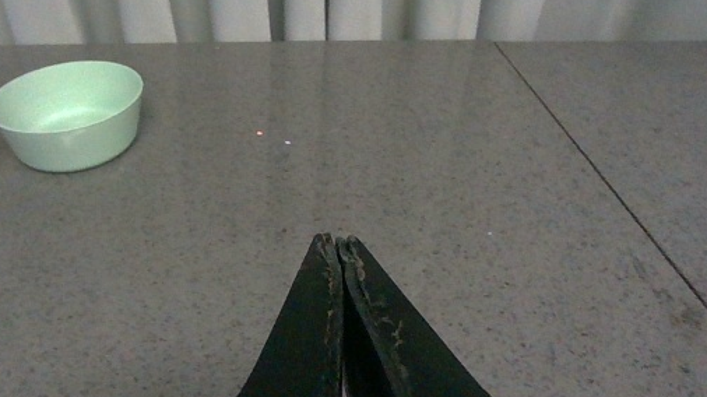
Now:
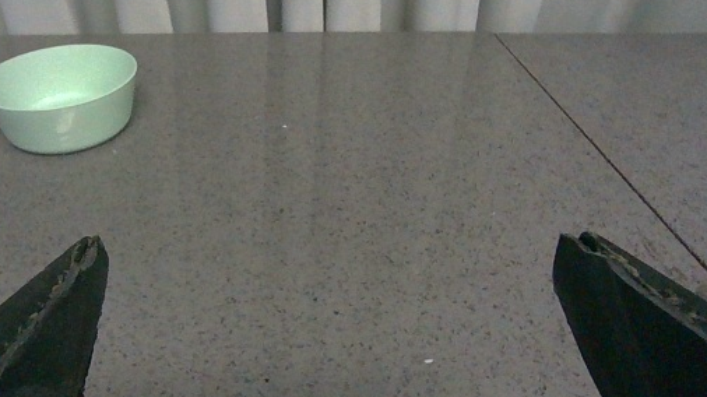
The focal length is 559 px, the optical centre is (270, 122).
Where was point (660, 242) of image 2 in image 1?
[650, 263]
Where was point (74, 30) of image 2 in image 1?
[80, 39]
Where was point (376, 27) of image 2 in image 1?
[377, 35]
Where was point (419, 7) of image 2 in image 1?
[421, 14]
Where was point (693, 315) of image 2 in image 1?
on the gripper
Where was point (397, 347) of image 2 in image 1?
hidden
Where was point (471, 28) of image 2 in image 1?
[471, 36]
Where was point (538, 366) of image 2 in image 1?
[528, 391]
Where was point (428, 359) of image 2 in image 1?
hidden
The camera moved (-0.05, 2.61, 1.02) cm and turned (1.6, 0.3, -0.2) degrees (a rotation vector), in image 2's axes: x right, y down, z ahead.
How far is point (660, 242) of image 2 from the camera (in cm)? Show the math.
Match in image 1: (650, 263)
Lens distortion: small
With the camera's turn undone = (650, 263) rotated by (-1.6, -0.3, 0.2) degrees = (648, 281)
Shift in y = 281 − 242 = 39 px
Pixels from centre = 281 − 122 = 159 px
Depth = (focal length × move down − pixels from centre × move ahead) ÷ shift = (559 × 2.61 − 159 × 1.02) ÷ 39 = (1458.99 − 162.18) ÷ 39 = 1296.81 ÷ 39 = 33.3 cm
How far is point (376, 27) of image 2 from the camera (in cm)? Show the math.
Match in image 1: (377, 35)
Lens distortion: small
With the camera's turn undone = (377, 35) rotated by (-1.6, -0.3, 0.2) degrees = (374, 51)
Shift in y = 51 − 27 = 24 px
Pixels from centre = 51 − 122 = -71 px
Depth = (focal length × move down − pixels from centre × move ahead) ÷ shift = (559 × 2.61 − (-71) × 1.02) ÷ 24 = (1458.99 − (-72.42)) ÷ 24 = 1531.41 ÷ 24 = 63.8 cm
